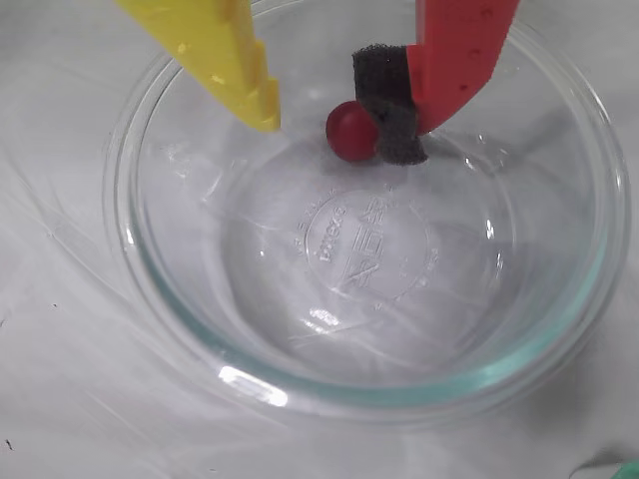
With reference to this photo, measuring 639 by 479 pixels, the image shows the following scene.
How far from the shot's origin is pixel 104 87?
153mm

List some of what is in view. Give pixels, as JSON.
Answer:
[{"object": "red pill", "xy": [349, 131]}, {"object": "glass dish", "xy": [179, 329]}]
